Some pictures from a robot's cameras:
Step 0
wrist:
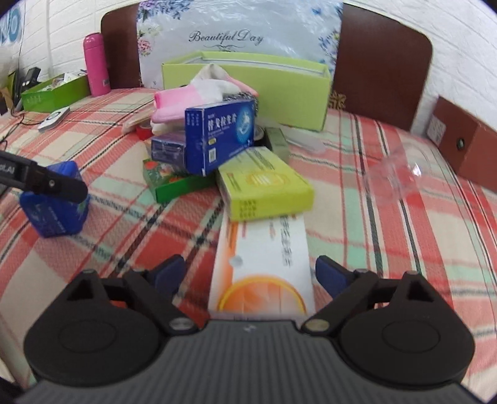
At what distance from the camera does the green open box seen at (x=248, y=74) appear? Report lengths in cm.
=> Approximately 30.7cm.
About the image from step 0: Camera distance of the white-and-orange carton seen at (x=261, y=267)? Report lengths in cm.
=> About 13.3cm.
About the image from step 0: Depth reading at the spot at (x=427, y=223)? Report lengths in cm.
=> The spot at (x=427, y=223) sits about 21.8cm away.
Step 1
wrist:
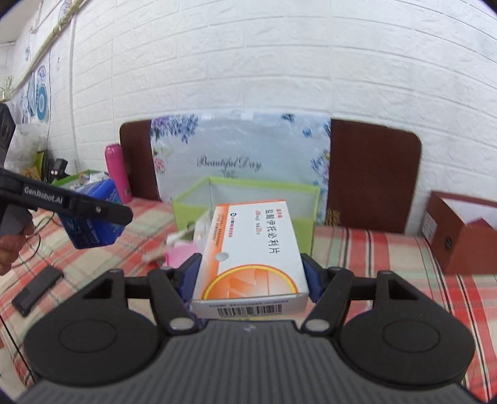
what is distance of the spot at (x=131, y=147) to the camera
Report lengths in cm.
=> The camera is 66.4cm from the spot at (x=131, y=147).
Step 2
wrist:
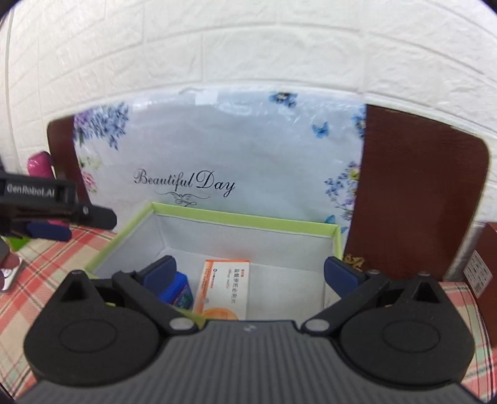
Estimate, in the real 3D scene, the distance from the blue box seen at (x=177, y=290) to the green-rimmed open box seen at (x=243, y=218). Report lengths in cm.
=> The distance is about 12.6cm.
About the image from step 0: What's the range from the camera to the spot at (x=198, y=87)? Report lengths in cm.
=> 25.7cm.
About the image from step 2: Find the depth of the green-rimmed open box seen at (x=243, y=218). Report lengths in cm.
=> I'd estimate 30.2cm.
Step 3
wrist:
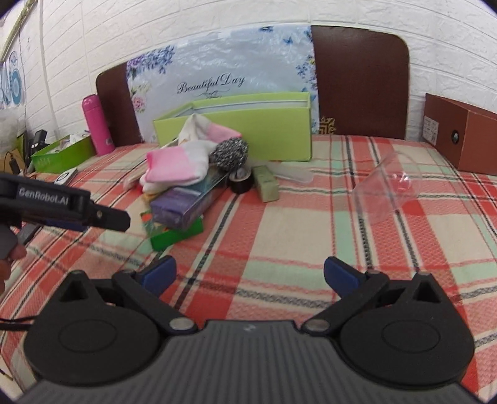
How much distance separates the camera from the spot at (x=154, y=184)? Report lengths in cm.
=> Estimated at 25.4cm.
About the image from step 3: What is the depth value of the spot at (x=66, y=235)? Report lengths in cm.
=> Roughly 26.7cm from the viewpoint.
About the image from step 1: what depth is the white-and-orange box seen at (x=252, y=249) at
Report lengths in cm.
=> Its depth is about 13.3cm.
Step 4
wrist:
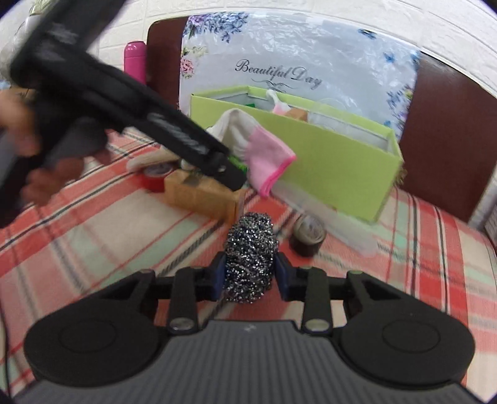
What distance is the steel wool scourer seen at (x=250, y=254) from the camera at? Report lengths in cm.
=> It's 13.2cm away.
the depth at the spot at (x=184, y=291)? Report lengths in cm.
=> 7.5cm or so.
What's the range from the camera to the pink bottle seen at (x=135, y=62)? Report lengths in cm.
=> I'd estimate 46.0cm.
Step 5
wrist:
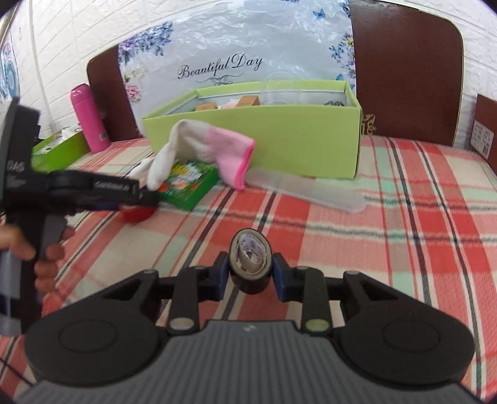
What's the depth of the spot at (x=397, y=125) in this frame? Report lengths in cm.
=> 32.6cm or so.
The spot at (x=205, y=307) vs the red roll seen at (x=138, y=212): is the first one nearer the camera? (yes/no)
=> Yes.
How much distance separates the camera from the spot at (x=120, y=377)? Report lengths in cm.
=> 3.2cm.
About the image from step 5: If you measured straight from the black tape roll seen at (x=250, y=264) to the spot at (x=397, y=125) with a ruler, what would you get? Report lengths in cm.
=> Around 36.7cm.
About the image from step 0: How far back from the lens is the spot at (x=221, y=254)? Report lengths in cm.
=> I'd say 13.9cm.
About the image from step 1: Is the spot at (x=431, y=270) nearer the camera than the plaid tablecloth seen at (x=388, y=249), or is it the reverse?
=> The spot at (x=431, y=270) is closer to the camera.
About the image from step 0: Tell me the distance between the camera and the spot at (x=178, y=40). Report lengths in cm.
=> The spot at (x=178, y=40) sits about 43.0cm away.
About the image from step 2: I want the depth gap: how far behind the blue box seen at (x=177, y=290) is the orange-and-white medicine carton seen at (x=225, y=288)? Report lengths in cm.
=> Depth difference is 4.0cm.
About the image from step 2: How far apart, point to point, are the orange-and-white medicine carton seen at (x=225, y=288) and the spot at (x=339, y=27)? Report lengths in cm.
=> About 34.9cm.
